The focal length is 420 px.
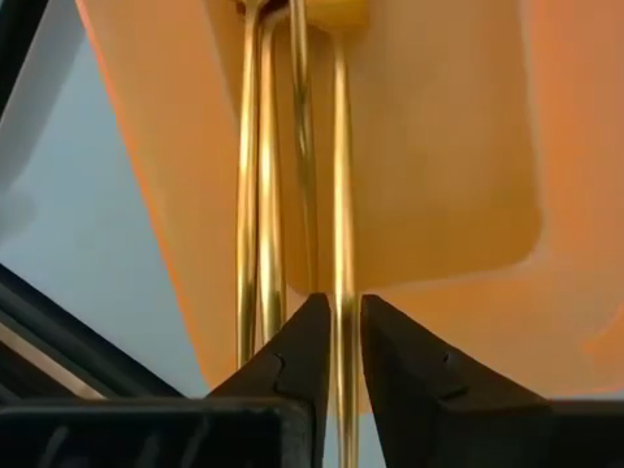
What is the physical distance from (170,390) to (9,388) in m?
0.088

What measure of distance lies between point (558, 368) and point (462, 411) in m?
0.149

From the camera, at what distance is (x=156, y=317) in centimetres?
19.6

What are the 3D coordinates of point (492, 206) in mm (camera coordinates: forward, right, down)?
(160, 68, -11)

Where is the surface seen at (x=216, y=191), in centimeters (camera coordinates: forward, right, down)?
(17.1, -3.9, -1.7)

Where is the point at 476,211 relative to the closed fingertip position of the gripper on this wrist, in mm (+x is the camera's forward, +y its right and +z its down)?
(52, 54, -29)

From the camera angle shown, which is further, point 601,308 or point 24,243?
point 24,243

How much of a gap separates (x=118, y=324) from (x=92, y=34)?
126mm

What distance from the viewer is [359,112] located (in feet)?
0.510

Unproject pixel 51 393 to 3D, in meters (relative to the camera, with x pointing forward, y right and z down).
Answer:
(0.222, -0.140, 0.086)

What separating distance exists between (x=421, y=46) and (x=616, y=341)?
0.455ft

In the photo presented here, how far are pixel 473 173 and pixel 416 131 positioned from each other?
2.7cm

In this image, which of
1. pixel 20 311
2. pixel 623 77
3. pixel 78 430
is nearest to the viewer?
pixel 78 430

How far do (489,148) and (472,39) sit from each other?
1.50 inches

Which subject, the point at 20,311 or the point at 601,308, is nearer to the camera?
the point at 601,308

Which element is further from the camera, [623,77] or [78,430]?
[623,77]

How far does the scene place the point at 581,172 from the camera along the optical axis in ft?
0.500

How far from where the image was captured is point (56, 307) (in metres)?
0.198

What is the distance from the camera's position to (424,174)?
0.523ft

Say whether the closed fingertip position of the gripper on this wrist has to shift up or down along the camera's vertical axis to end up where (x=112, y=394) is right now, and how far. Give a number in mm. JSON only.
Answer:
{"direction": "down", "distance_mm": 57}

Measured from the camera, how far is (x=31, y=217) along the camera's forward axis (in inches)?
7.47

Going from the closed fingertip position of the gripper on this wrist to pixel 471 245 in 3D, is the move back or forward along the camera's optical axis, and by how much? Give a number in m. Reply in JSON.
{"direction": "forward", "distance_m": 0.055}

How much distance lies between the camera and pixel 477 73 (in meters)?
0.148

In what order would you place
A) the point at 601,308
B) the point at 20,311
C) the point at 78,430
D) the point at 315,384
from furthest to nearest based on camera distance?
the point at 20,311 → the point at 601,308 → the point at 315,384 → the point at 78,430

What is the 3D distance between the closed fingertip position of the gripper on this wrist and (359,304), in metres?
0.004

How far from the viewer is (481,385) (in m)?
0.061

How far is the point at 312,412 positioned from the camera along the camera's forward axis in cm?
5.8
